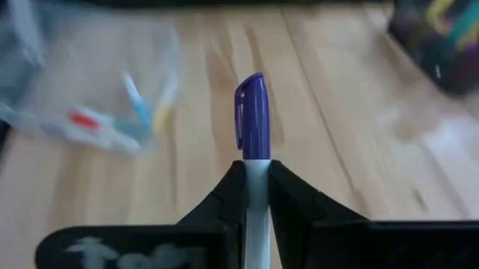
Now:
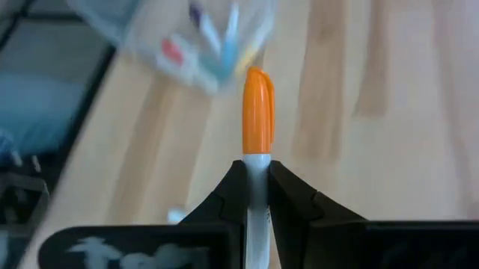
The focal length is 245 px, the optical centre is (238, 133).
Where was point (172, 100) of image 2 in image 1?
[91, 167]
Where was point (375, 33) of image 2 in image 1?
hidden
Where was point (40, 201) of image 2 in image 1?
out of view
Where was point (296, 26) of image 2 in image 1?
[198, 80]
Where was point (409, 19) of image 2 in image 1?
[281, 65]
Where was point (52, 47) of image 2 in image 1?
out of view
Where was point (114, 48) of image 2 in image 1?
[7, 123]
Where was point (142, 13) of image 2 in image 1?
[39, 85]
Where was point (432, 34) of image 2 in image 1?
[298, 74]
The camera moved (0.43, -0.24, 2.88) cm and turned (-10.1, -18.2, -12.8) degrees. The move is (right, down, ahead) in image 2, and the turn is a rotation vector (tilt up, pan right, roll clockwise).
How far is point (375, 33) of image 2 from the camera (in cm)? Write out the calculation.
Match in image 1: hidden, so can't triangulate
Depth ≈ 27.1 cm
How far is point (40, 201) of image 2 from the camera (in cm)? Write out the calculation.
Match in image 1: out of view, so can't triangulate
Depth ≈ 23.1 cm
